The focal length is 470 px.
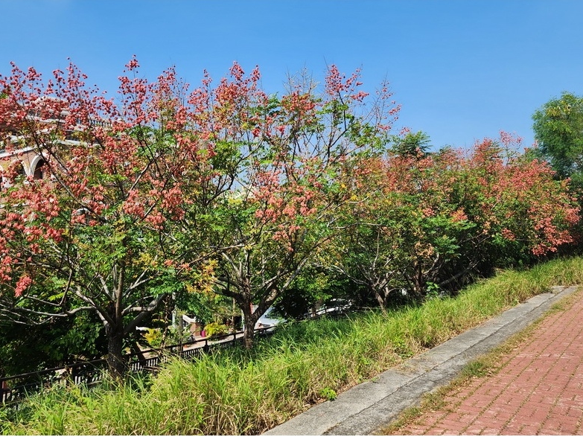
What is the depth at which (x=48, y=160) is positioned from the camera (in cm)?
628

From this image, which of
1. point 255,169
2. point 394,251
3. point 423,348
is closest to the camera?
point 423,348

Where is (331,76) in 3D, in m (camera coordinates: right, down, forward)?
(0.77, -2.72, 9.12)

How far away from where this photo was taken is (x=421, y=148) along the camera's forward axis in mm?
18251

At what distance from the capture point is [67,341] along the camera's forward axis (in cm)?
941

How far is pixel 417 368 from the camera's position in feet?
19.8

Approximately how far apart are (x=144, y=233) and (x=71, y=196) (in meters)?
1.23

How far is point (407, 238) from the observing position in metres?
13.7

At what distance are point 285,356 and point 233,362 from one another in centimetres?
62

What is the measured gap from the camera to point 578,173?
19444 millimetres

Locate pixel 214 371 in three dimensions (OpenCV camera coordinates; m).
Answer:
(-0.78, 1.55, 4.77)

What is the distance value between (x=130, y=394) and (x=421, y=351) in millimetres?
4200

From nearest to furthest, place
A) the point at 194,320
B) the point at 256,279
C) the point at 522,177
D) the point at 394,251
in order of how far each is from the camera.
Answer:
the point at 256,279
the point at 394,251
the point at 522,177
the point at 194,320

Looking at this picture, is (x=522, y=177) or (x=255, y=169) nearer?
(x=255, y=169)

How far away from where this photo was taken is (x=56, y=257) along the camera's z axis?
21.1ft

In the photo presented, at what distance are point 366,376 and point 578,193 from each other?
17.9 meters

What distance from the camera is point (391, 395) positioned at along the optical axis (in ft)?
16.8

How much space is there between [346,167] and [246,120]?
2.37 meters

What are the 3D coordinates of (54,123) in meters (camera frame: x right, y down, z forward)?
(-3.12, -1.25, 6.16)

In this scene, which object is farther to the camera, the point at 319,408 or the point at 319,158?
the point at 319,158

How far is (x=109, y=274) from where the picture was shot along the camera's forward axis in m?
7.43

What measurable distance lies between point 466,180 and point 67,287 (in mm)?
12747
